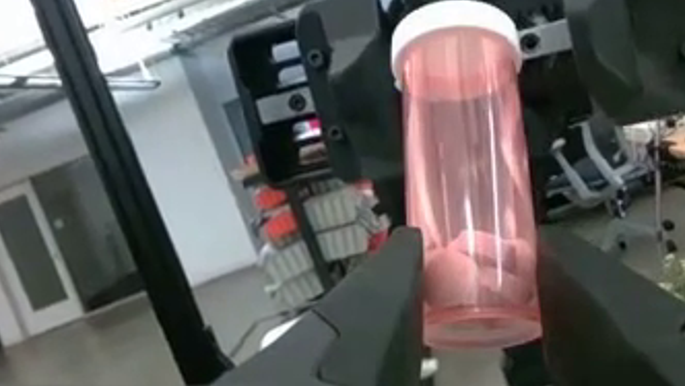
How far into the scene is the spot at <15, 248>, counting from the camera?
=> roughly 548.6 cm
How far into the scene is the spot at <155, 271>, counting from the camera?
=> roughly 76.7 cm
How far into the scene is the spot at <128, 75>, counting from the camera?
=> roughly 529.3 cm
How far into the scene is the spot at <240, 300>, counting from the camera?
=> roughly 517.6 cm
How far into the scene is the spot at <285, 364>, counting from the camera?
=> roughly 6.5 cm
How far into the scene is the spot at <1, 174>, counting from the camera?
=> roughly 537.3 cm
